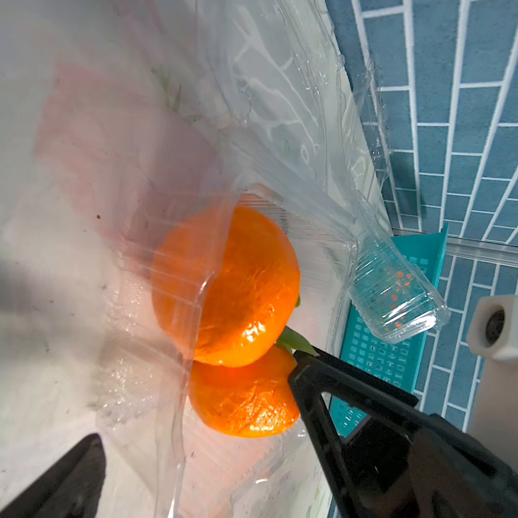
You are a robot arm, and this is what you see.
Sideways move to line up with the orange located at <241, 400>, please. Reply in plain English.
Around 0.3 inches left.
With 2.9 inches more along my pointing direction, would I still be short of the orange located at <241, 400>?
no
